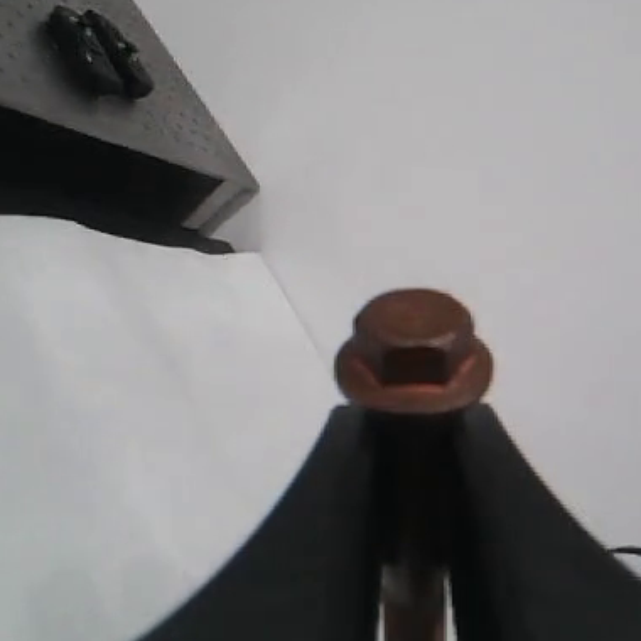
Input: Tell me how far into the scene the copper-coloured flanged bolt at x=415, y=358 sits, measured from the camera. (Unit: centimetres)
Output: 9.9
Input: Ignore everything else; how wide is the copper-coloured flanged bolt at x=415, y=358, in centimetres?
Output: 1.9
